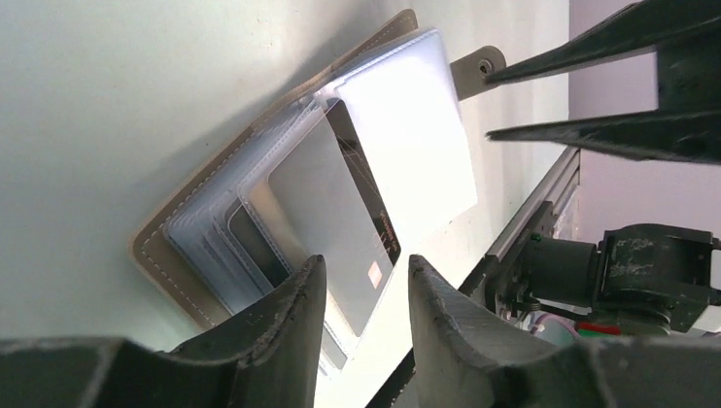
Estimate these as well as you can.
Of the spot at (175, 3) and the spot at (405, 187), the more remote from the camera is the spot at (405, 187).
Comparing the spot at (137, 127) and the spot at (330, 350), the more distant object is the spot at (330, 350).
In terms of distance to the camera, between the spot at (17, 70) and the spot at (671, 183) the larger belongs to the spot at (671, 183).
